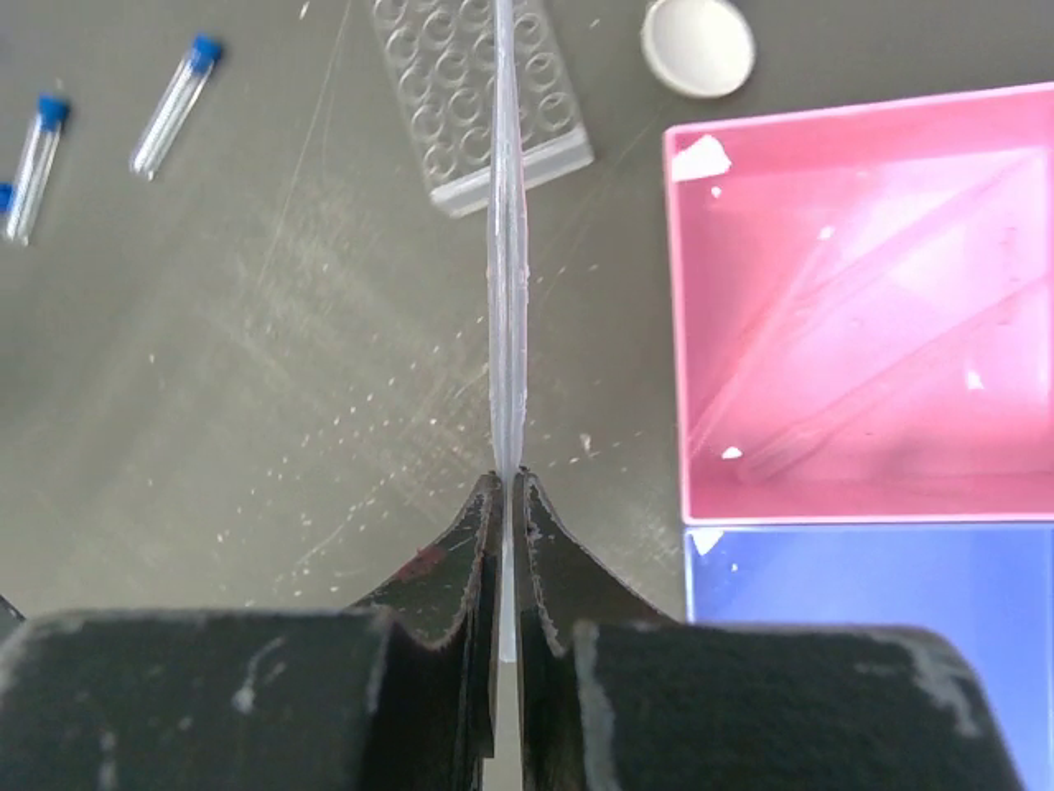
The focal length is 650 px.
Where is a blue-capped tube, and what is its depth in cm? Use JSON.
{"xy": [195, 66], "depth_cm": 34.5}
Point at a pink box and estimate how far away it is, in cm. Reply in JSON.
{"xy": [862, 248], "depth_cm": 29.0}
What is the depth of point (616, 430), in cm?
32.1
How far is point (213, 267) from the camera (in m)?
0.36
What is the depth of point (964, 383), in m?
0.29
